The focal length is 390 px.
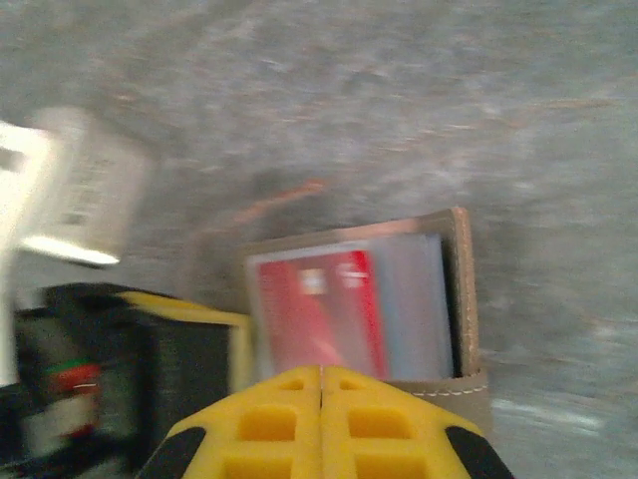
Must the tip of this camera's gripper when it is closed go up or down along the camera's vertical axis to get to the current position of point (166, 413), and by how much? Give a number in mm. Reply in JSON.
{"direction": "down", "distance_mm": 19}

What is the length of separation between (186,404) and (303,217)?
0.301 feet

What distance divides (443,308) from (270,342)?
78 mm

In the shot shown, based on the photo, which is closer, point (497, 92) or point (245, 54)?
point (497, 92)

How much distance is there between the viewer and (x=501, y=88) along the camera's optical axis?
14.8 cm

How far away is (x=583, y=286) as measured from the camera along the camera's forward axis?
0.465ft

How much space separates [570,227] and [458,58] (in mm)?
78

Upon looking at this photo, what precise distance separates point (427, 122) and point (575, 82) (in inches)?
2.09

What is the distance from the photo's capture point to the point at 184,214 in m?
0.21

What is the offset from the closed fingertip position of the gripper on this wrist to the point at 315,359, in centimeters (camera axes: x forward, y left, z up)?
(7.4, 0.4, -1.8)

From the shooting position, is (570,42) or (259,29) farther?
(259,29)

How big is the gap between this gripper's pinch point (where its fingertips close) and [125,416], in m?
0.07

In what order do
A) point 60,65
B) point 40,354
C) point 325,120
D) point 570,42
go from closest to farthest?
point 40,354 < point 570,42 < point 325,120 < point 60,65

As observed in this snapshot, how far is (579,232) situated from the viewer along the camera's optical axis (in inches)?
5.56

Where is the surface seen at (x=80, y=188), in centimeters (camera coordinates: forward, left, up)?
(10.0, 6.3, 1.2)

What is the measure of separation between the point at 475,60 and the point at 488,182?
0.05 meters

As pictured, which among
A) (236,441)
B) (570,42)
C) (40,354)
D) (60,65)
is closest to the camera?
(236,441)

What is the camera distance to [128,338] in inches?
4.57

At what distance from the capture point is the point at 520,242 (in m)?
0.15

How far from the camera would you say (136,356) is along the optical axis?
11.7cm

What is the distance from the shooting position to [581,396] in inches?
5.67

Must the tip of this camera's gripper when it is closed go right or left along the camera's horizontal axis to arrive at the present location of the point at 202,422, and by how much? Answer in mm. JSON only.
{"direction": "left", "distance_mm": 21}

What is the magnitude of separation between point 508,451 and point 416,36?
172mm

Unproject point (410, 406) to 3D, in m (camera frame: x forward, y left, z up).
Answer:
(0.070, -0.016, -0.031)

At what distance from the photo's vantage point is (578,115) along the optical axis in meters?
0.14

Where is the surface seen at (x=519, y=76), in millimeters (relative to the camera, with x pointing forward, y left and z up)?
(145, -74, 60)
